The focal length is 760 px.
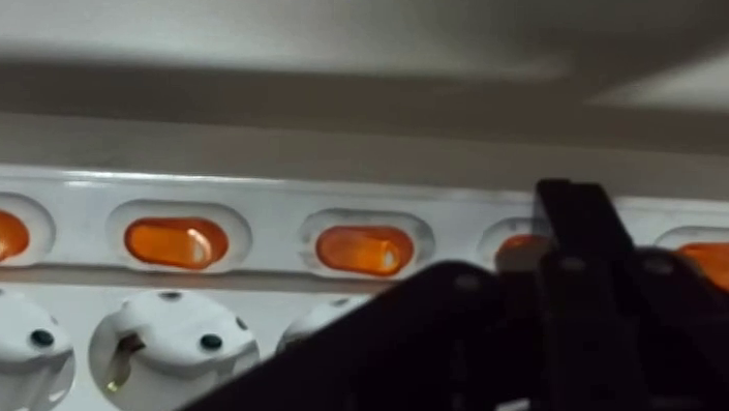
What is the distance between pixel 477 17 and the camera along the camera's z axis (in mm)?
186

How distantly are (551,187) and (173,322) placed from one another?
0.10 meters

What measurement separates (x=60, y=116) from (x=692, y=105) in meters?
0.17

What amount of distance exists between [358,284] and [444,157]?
0.120 feet

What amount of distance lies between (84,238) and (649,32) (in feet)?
0.48

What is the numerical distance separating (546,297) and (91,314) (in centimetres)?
11.4

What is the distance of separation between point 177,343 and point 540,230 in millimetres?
103

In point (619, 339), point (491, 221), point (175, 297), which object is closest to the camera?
point (619, 339)

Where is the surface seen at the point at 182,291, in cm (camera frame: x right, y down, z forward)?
(-4.1, 1.9, 17.9)

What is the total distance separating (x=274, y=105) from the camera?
0.20 metres

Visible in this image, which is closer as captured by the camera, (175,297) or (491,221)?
(491,221)

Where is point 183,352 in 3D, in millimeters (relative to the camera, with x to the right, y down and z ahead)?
(-47, 38, 208)

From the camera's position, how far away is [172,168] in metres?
0.17

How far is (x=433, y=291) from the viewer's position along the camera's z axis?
118mm

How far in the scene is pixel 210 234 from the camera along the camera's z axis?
0.17 m

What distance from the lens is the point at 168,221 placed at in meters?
0.17

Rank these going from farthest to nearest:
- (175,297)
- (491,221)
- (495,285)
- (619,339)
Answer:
(175,297)
(491,221)
(495,285)
(619,339)

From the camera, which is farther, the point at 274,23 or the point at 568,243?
the point at 274,23

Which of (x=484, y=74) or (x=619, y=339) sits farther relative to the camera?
(x=484, y=74)

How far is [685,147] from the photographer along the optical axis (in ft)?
0.67

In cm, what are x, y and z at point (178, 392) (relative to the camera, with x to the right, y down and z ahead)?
(-4.7, 4.8, 20.6)

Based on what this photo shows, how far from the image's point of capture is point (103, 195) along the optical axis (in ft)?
0.56

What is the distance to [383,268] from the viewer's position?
0.18m
